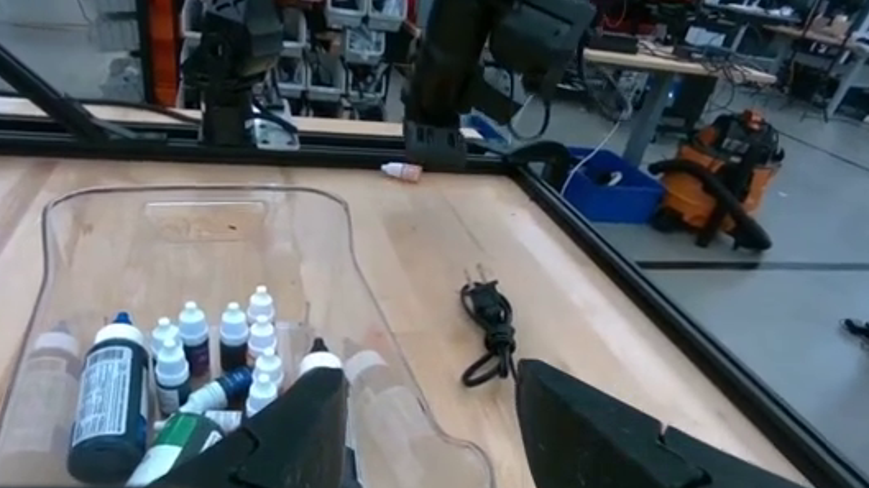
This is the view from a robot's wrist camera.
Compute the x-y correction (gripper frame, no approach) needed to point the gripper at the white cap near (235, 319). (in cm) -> left: 9.8, down: 7.2
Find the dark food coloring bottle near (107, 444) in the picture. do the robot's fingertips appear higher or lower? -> higher
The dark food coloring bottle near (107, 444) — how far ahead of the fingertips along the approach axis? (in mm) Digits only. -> 113
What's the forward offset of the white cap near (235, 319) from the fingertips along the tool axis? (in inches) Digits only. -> 7.7
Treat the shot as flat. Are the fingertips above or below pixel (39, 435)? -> above
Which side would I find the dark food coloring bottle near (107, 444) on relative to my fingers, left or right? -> left
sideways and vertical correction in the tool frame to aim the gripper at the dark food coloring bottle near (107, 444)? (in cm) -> left: 14.1, down: 10.0
